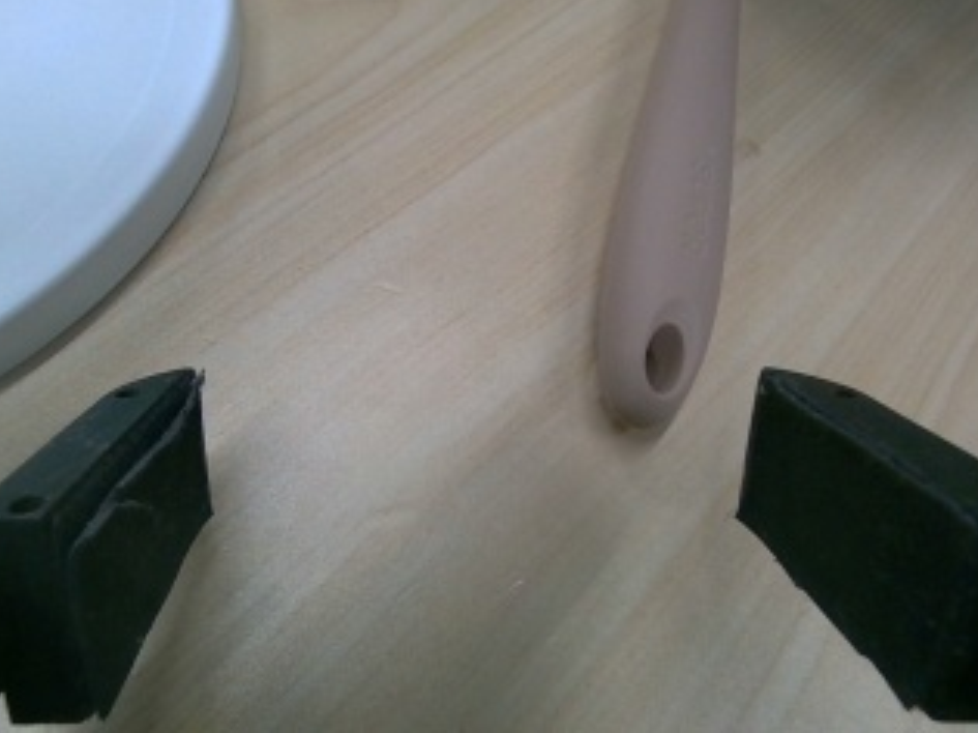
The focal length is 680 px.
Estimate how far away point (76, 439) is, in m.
0.072
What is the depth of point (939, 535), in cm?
6.2
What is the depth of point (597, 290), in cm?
14.1
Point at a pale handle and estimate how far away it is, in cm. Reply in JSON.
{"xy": [662, 259], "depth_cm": 12.8}
